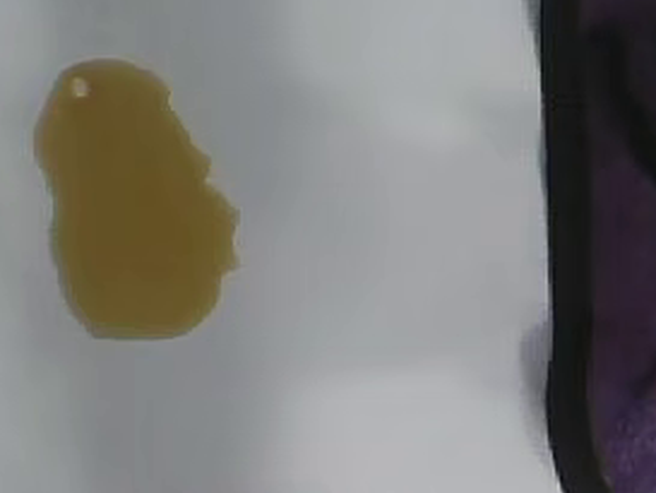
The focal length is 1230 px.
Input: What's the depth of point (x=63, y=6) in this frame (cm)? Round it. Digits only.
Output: 32
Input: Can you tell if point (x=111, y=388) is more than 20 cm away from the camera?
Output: Yes.
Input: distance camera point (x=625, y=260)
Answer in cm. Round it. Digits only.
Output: 28
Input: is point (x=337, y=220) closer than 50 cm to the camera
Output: Yes.
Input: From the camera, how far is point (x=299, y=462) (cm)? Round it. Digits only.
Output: 30
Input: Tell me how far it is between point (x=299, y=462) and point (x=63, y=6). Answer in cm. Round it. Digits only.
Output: 13
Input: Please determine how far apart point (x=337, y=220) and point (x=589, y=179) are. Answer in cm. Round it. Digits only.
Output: 6
